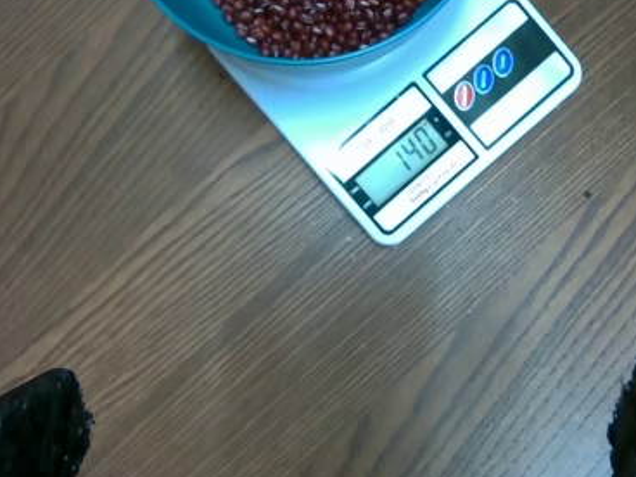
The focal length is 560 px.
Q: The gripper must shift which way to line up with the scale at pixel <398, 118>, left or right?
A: right
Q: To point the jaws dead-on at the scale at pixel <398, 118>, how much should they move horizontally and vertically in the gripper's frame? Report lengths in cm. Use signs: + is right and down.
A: (2.2, 2.3)
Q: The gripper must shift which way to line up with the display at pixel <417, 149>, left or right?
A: right
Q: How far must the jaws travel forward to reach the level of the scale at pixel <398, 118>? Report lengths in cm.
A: 23.0
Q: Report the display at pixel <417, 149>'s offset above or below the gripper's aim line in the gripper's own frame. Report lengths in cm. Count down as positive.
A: 3.9
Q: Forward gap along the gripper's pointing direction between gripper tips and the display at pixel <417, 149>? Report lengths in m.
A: 0.225
